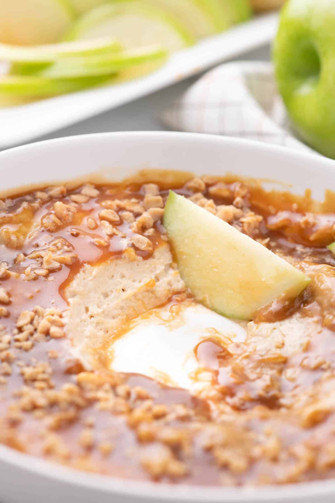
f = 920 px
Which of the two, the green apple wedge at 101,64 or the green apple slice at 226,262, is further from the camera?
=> The green apple wedge
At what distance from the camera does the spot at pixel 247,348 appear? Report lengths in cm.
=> 33.0 centimetres
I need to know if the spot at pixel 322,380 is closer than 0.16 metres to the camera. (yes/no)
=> No
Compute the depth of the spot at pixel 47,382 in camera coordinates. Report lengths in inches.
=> 12.0 inches
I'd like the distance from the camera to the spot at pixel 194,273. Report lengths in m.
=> 0.353 metres
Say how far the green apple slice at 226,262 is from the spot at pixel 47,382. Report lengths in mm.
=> 85 millimetres
